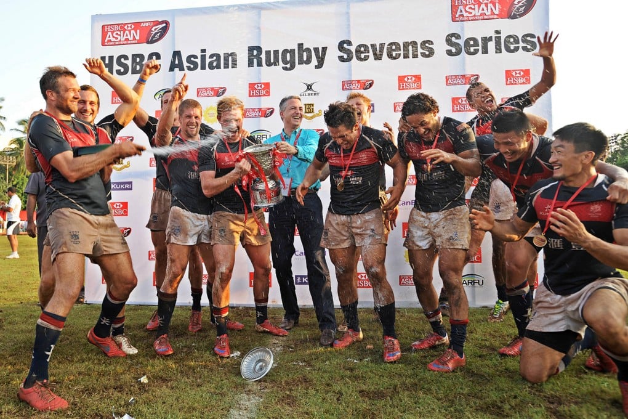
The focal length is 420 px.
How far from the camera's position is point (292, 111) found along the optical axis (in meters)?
4.89

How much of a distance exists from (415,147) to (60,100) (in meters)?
3.08

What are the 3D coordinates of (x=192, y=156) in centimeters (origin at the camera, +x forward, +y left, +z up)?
(445, 130, 57)

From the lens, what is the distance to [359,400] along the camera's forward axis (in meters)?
2.96

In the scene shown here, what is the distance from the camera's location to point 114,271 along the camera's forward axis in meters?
3.64

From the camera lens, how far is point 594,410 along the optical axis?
277 centimetres

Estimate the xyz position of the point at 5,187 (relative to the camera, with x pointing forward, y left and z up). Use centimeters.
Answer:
(3856, 2858, 208)

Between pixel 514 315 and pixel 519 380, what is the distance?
3.10ft

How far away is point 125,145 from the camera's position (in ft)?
10.4

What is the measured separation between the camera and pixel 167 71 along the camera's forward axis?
681cm

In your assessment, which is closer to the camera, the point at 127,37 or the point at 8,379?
the point at 8,379

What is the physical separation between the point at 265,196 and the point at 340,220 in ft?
2.59

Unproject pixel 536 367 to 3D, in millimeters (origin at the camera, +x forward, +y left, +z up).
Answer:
(3129, -1672, -1186)

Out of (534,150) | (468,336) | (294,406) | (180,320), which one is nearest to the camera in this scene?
(294,406)

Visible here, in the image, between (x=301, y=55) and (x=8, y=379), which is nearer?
(x=8, y=379)

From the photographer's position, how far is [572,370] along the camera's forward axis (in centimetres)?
345

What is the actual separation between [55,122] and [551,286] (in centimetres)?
404

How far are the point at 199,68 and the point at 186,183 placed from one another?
3157 millimetres

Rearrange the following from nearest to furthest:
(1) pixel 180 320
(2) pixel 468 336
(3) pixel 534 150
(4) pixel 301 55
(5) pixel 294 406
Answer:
(5) pixel 294 406 < (3) pixel 534 150 < (2) pixel 468 336 < (1) pixel 180 320 < (4) pixel 301 55

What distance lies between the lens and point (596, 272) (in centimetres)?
299

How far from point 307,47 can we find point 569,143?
4.53 metres

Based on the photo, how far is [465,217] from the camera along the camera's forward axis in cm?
385

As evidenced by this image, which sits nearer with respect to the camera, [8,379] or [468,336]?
[8,379]
